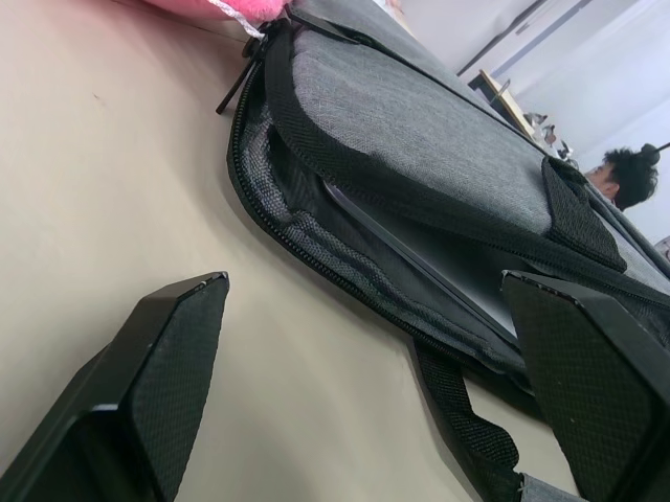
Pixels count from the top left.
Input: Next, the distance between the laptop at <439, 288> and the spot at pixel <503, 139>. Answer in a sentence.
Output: Going straight from the laptop at <439, 288> to the spot at pixel <503, 139> covers 0.083 m.
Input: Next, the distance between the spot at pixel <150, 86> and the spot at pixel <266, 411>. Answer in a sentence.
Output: Going straight from the spot at pixel <150, 86> to the spot at pixel <266, 411> covers 0.110 m.
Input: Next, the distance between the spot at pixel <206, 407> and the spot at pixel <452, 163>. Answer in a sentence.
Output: Going straight from the spot at pixel <206, 407> to the spot at pixel <452, 163> covers 0.109 m.
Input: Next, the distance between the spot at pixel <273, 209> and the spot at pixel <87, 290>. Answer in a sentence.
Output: Going straight from the spot at pixel <273, 209> to the spot at pixel <87, 290> covers 0.060 m.
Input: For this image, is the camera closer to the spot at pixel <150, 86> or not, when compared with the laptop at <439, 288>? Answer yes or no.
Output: Yes.
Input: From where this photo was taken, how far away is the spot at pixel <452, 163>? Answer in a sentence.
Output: As far as I can tell, the spot at pixel <452, 163> is 0.143 m from the camera.
